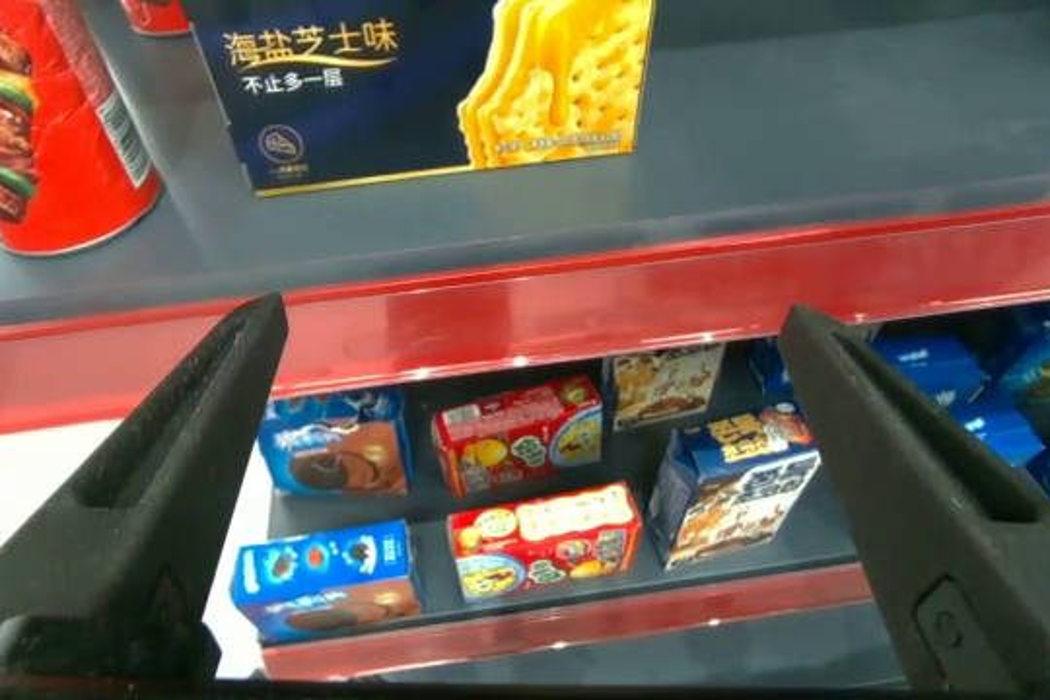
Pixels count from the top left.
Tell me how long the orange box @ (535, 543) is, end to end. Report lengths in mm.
139 mm
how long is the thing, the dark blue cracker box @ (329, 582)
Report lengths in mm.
125 mm
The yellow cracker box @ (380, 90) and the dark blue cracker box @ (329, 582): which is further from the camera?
the dark blue cracker box
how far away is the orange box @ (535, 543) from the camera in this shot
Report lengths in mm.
462 mm
